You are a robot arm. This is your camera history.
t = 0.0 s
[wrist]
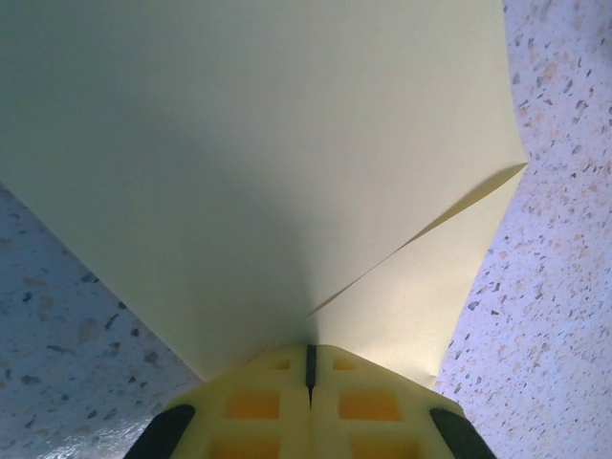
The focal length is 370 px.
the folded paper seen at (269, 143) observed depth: 7.0 centimetres
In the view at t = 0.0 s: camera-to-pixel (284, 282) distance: 8.2 centimetres
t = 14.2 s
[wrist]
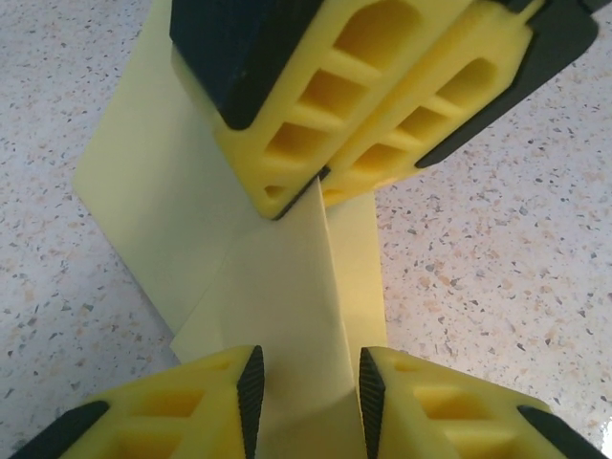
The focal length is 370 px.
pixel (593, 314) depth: 12.3 centimetres
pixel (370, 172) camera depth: 8.4 centimetres
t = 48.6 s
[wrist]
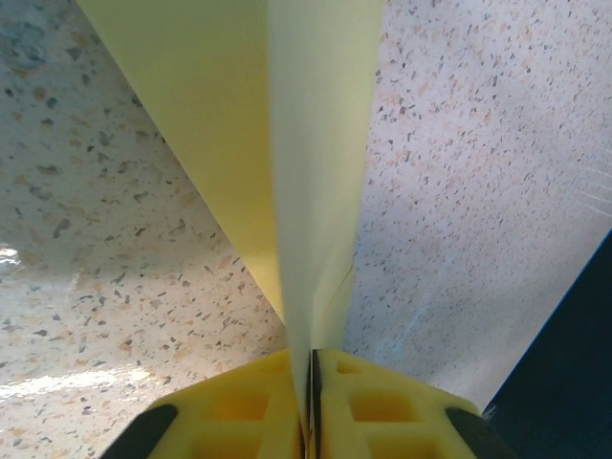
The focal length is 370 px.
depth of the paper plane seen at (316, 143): 10.7 centimetres
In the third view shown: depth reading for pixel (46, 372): 9.8 centimetres
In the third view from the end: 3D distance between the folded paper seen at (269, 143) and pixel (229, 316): 3.7 centimetres
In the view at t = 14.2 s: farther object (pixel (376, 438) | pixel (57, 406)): pixel (57, 406)
